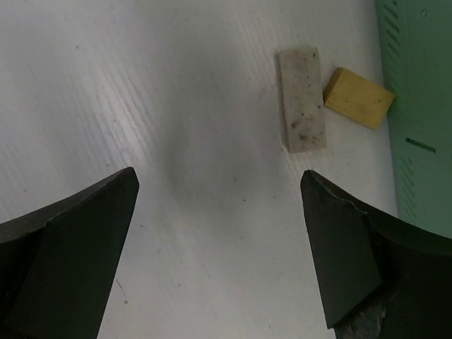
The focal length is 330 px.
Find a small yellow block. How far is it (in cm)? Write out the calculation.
Position in the image: (355, 97)
Edge pixels: (328, 84), (386, 113)
Apparent span = √((386 - 328)² + (113 - 84)²) = 65 px
Actual span ≈ 3.4 cm
Depth = focal length × actual span / apparent span = 330 × 3.4 / 65 = 17.3 cm
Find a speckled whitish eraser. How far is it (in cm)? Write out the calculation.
Position in the image: (298, 63)
Edge pixels: (297, 48), (307, 149)
Apparent span = √((307 - 297)² + (149 - 48)²) = 101 px
Actual span ≈ 5.3 cm
Depth = focal length × actual span / apparent span = 330 × 5.3 / 101 = 17.3 cm
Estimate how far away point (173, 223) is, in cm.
19.6
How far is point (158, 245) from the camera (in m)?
0.20
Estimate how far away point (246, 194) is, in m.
0.19
